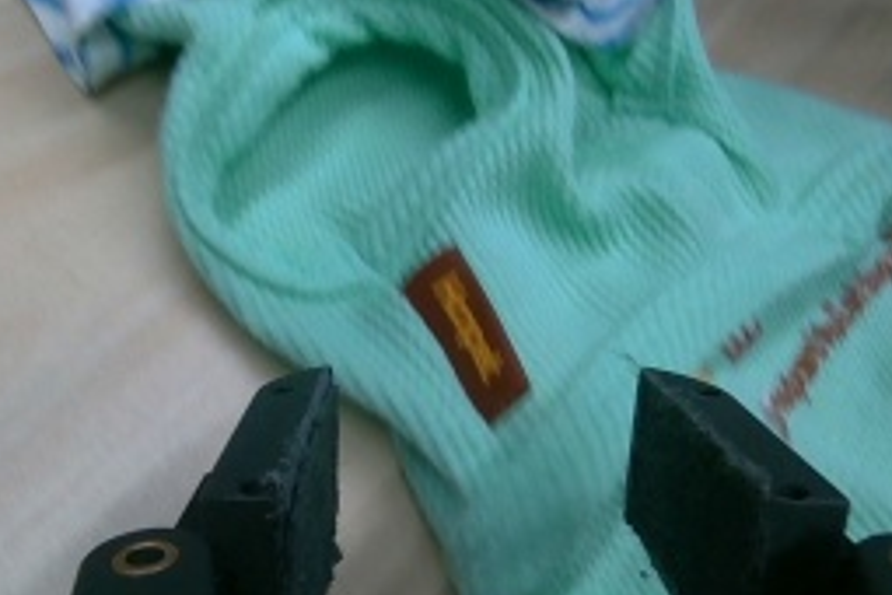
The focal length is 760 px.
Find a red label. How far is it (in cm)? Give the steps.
Pixel: (466, 334)
Edges: (428, 264), (513, 405)
Size in pixels = sqrt((513 - 428)^2 + (405 - 264)^2) = 165 px
Actual size ≈ 3.0 cm
Distance from the camera = focal length * actual size / size in pixels = 760 * 3.0 / 165 = 13.8 cm
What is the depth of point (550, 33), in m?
0.156
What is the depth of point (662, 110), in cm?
16.8
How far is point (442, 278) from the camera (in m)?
0.137
